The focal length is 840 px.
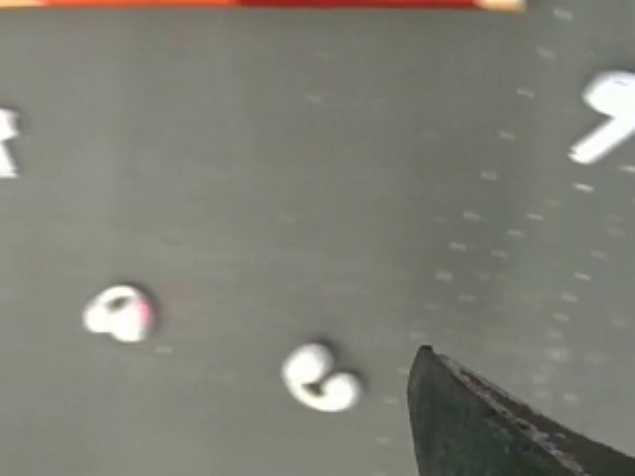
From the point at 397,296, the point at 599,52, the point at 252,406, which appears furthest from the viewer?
the point at 252,406

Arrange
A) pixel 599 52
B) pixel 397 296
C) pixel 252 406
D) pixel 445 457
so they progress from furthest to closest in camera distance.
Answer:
pixel 252 406 > pixel 397 296 > pixel 599 52 > pixel 445 457

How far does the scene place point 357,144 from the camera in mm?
323

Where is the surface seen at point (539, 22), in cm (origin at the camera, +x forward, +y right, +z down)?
(30.0, 7.5, -7.3)

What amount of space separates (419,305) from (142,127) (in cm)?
13.7

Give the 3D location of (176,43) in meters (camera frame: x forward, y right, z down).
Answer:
(0.345, -0.058, -0.080)

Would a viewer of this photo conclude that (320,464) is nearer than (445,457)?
No

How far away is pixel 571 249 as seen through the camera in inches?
11.83

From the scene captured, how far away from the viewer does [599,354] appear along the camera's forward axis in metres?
0.299

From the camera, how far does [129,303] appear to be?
349 mm

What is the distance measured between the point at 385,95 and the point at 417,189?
0.037m

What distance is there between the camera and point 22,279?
37.7 centimetres

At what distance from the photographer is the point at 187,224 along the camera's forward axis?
347 millimetres

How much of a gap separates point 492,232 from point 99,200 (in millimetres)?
166

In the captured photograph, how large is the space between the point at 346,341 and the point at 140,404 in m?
0.098

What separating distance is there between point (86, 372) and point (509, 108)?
0.685ft

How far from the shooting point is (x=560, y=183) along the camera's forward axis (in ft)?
0.986

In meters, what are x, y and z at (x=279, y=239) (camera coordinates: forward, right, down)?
(0.334, -0.015, 0.001)

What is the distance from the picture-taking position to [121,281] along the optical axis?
0.359 meters

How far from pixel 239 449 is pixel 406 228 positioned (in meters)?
0.114

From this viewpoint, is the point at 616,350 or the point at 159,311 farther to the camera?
the point at 159,311

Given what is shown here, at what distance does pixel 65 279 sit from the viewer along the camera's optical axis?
0.369m

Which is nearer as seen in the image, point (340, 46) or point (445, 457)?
point (445, 457)
